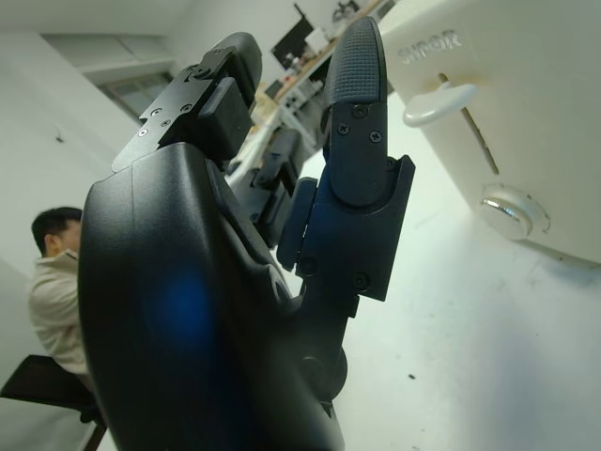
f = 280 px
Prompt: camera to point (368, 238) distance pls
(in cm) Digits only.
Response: 7.4

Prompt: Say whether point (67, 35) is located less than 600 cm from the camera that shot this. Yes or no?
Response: yes

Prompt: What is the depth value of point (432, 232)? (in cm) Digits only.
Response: 23.6

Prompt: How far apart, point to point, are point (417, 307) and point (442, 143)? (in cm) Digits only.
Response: 11.5

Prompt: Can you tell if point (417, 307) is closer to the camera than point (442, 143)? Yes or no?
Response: no

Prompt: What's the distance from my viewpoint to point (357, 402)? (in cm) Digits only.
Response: 18.6

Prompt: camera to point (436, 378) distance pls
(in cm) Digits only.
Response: 16.1

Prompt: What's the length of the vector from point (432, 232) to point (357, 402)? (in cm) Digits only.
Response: 14.3

